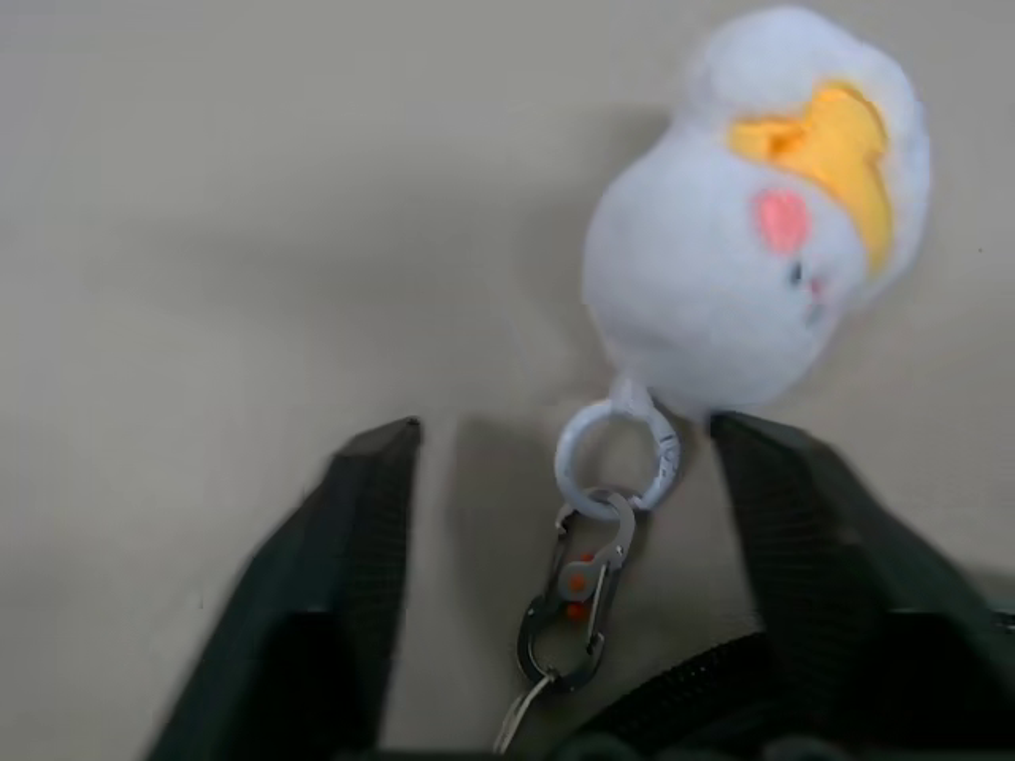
> How wide is the white plush chick, for grasping purposes, in mm? A rough figure will do. Return JSON.
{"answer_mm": 44}
> From where this photo was taken, how far away is the white plush chick, in mm? A rough figure will do. Return JSON.
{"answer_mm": 87}
> What is the real-world size of the white plush chick at its longest, in mm? A rough figure will do. Return JSON.
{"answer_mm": 69}
> From this vantage point, how far off is the metal clip, in mm? A rough figure will do. Return JSON.
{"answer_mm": 103}
